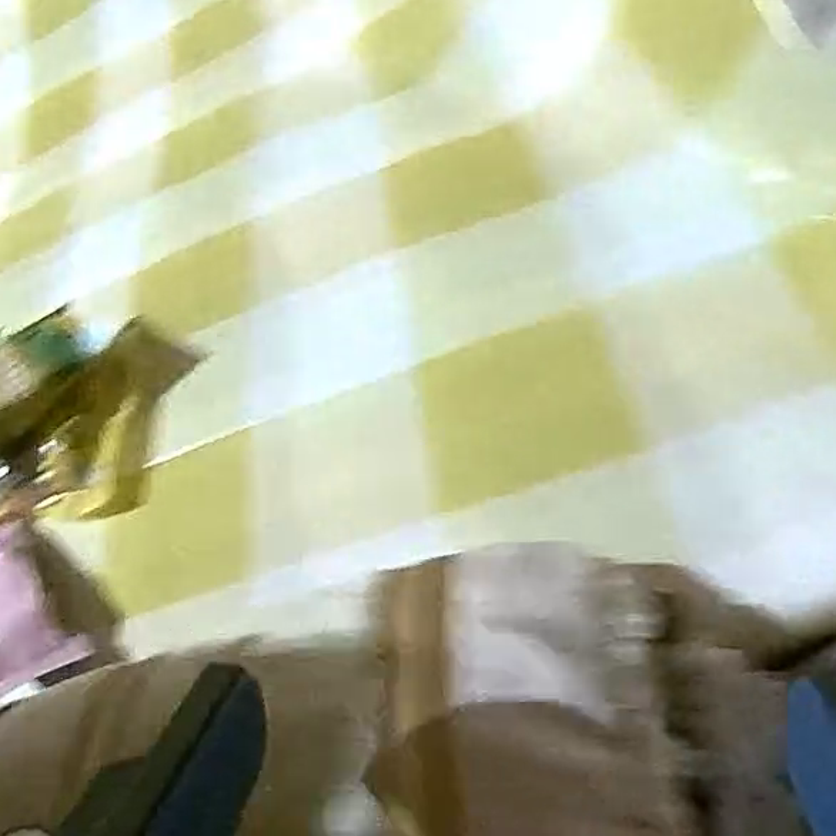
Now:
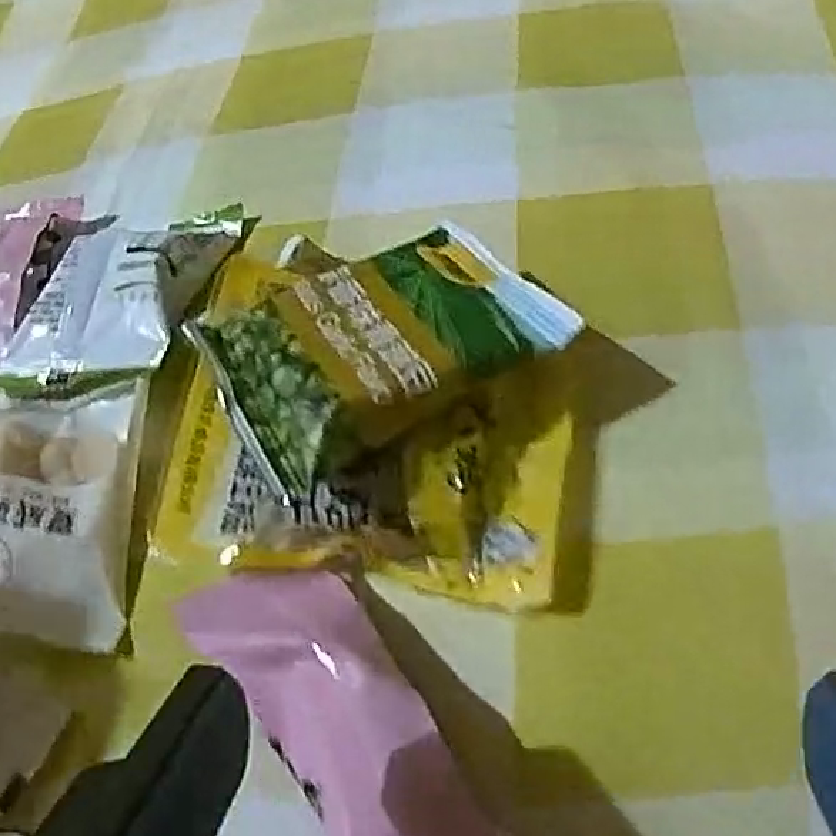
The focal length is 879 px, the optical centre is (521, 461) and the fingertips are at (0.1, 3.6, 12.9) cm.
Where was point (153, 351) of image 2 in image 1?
out of view
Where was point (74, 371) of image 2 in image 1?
out of view
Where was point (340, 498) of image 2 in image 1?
[9, 473]
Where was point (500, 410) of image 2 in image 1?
[92, 399]
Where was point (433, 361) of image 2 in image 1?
[35, 377]
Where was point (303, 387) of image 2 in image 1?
out of view
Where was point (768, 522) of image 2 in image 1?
[245, 425]
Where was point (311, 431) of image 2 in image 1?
out of view
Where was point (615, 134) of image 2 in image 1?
[206, 204]
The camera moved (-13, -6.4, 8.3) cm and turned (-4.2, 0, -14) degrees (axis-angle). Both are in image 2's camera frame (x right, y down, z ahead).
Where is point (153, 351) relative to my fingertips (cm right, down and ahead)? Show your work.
Match in image 1: out of view, so can't triangulate
Depth ≈ 20.4 cm
Right of the camera ≈ -9.2 cm
Down from the camera ≈ -2.7 cm
Offset = (right, down, depth) − fingertips = (-9.2, -2.7, 20.4) − (0.1, 3.6, 12.9) = (-9.3, -6.3, 7.5) cm
Would the fingertips close on that exact spot? no
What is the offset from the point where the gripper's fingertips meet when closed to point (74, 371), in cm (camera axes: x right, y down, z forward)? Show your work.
Match in image 1: out of view, so can't triangulate
Depth ≈ 20.5 cm
Right of the camera ≈ -11.5 cm
Down from the camera ≈ -2.3 cm
Offset = (right, down, depth) − fingertips = (-11.5, -2.3, 20.5) − (0.1, 3.6, 12.9) = (-11.6, -5.9, 7.6) cm
Would the fingertips close on that exact spot? no
